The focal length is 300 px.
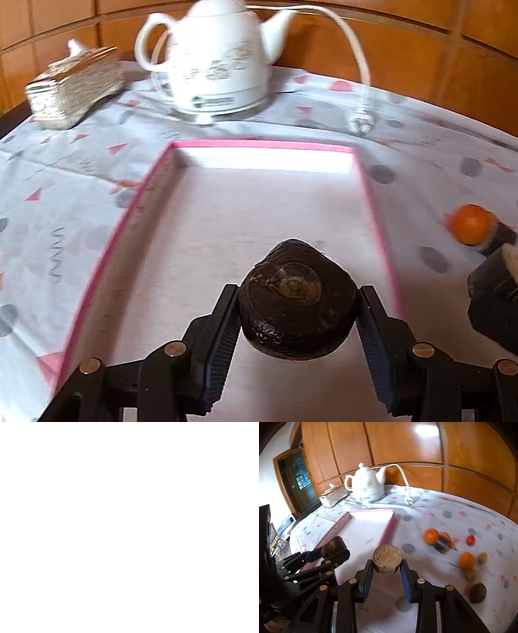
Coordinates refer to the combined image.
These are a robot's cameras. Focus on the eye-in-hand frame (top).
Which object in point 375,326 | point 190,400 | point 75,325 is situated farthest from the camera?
point 75,325

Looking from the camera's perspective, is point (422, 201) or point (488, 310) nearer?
point (488, 310)

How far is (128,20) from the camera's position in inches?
20.54

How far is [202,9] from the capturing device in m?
0.322

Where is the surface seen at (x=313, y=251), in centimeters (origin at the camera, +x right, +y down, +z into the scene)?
(2.2, 1.6, 11.7)

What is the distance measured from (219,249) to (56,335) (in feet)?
0.469

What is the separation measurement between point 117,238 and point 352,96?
0.391 meters

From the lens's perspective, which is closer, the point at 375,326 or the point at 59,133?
the point at 375,326

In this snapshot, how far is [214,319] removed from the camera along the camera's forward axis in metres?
0.094

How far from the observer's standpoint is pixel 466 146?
357 millimetres

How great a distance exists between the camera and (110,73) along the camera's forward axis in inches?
18.46

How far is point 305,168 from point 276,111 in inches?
6.18

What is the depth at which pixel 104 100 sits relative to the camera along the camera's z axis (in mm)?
478

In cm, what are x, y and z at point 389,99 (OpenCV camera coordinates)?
(20.0, -17.7, 41.0)

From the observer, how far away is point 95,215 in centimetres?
25.8

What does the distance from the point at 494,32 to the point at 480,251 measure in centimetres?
37.1

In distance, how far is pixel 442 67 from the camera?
0.377m

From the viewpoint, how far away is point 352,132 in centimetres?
36.8

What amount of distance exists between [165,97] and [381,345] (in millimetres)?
483

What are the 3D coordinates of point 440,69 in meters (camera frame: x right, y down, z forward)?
(0.290, -0.236, 0.381)

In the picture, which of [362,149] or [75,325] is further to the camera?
[362,149]

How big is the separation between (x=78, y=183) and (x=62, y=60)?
0.299 m

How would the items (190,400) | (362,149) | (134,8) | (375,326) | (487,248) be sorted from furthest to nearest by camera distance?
1. (134,8)
2. (362,149)
3. (487,248)
4. (375,326)
5. (190,400)
